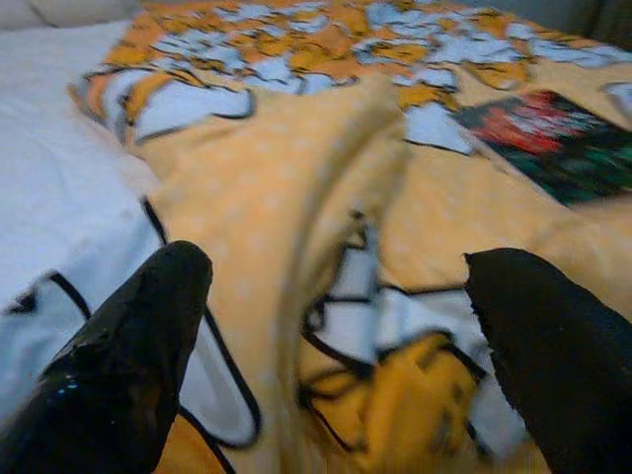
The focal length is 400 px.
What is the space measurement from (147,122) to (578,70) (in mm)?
578

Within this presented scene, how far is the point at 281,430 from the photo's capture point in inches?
8.75

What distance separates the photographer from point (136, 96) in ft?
1.36

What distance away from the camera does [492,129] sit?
42.1 centimetres

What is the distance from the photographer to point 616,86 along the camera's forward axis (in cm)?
49.9

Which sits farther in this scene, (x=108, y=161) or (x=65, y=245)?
(x=108, y=161)

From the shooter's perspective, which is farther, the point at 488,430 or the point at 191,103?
the point at 191,103

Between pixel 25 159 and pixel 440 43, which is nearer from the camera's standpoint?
pixel 25 159

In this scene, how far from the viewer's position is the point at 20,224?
0.35m

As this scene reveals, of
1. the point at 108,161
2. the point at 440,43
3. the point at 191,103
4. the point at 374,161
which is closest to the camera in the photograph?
the point at 374,161

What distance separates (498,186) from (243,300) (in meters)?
0.24

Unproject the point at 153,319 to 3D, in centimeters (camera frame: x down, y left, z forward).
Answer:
(1.5, 2.8, 6.9)

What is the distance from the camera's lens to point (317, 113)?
0.964 feet

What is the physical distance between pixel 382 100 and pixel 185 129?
0.17 metres

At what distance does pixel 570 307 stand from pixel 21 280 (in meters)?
0.34

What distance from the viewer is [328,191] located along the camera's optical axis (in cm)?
25.7

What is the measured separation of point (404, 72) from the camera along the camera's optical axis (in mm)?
567

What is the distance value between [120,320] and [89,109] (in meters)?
0.54

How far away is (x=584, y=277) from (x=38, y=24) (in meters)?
1.32

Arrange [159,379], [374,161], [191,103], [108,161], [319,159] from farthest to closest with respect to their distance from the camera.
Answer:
[108,161], [191,103], [374,161], [319,159], [159,379]

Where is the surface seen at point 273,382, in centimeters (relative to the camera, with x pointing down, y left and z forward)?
(8.1, 2.3, 21.4)

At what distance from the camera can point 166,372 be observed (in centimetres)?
6.8

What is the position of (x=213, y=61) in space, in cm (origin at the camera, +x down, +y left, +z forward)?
(-28.0, 16.8, 65.7)
